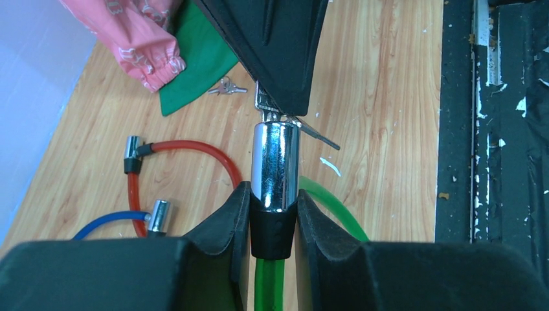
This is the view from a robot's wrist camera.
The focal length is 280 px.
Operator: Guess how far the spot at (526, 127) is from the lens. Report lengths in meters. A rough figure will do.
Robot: 0.26 meters.
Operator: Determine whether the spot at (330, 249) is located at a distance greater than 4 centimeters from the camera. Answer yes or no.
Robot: Yes.
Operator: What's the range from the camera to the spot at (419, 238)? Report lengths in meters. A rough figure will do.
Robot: 0.27 meters.
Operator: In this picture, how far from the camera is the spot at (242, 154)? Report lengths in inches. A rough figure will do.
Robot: 15 inches.
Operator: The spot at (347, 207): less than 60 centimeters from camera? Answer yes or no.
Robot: Yes.
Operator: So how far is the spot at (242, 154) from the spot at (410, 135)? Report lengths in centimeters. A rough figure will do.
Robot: 21 centimeters.
